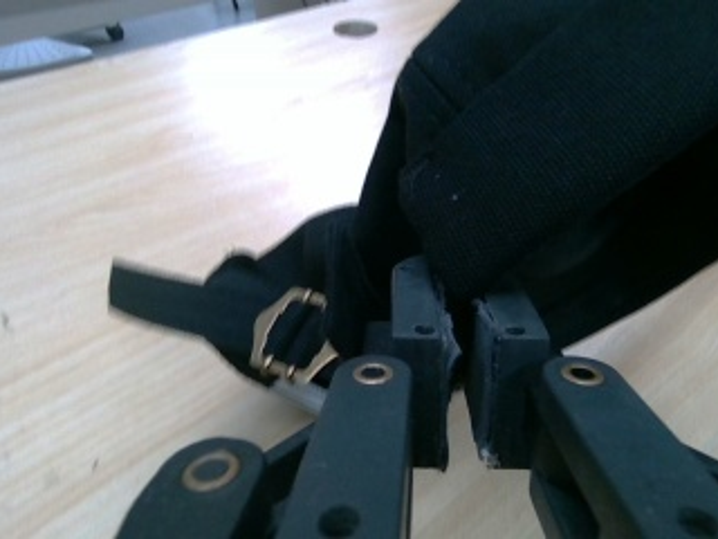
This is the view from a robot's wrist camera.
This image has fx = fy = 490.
Prompt: Is the surface at column 95, row 151 located more distant from the camera compared to the brass buckle at column 290, row 333?
Response: Yes

Prompt: How far is the surface at column 169, row 398 from me, looking through this camera? Tell me briefly.
Response: Looks like 228 mm.

Prompt: need distance the surface at column 95, row 151 to the brass buckle at column 290, row 333
Tell me briefly.
Response: Approximately 292 mm.

Prompt: Report the depth value at the surface at column 604, row 178. Tell me briefly.
Response: Approximately 74 mm.

Prompt: If you stretched a string from the surface at column 548, row 481 straight to the surface at column 499, row 214, how long would it be? Tell me briefly.
Response: 44 mm

Prompt: i need the depth for the surface at column 499, row 214
Tell me briefly.
Response: Estimated at 84 mm.

